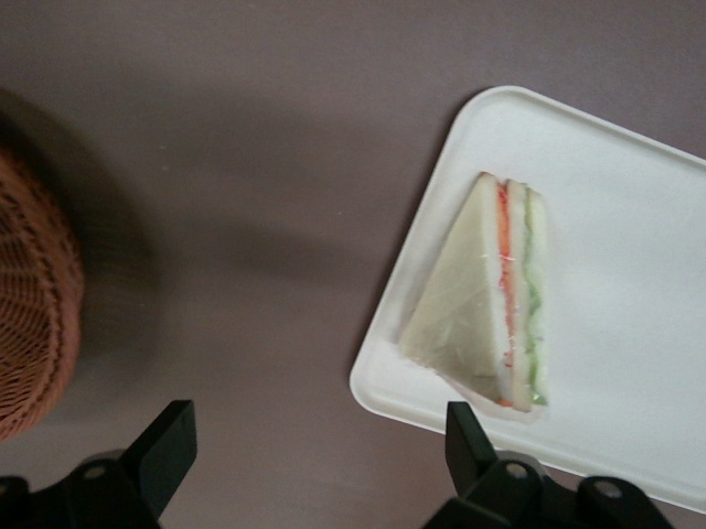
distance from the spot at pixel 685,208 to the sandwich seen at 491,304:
7 inches
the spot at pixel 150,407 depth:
15 inches
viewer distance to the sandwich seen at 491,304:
10 inches
